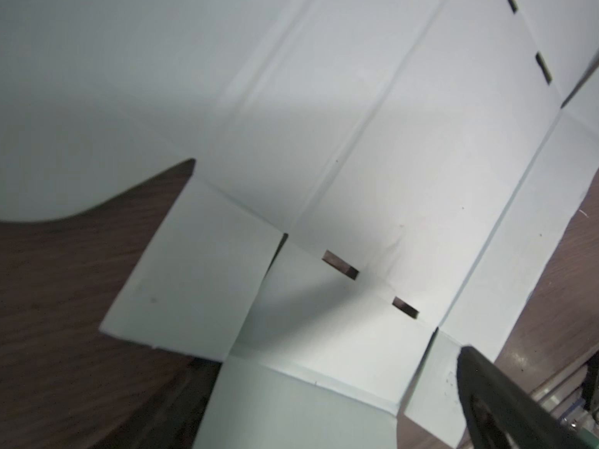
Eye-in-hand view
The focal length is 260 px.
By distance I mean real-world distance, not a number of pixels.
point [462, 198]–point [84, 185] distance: 0.149m.
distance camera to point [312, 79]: 0.089m.
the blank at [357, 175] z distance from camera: 0.104m.
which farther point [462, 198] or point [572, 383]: Point [572, 383].
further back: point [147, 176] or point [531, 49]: Point [531, 49].
